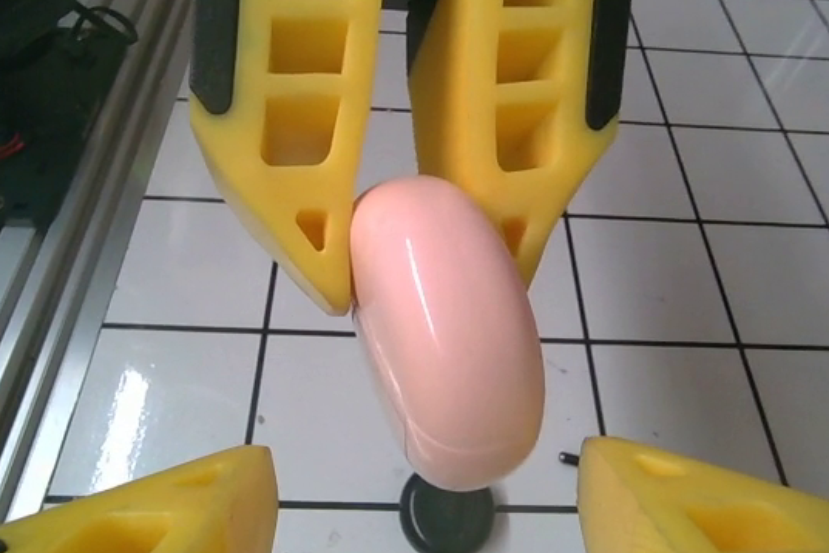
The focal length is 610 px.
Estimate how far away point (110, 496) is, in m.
0.073
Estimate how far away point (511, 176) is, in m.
0.094
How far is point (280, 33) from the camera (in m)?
0.087
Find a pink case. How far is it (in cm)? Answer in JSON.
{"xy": [448, 335], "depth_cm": 7.5}
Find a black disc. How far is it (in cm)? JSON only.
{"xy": [448, 521], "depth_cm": 30.2}
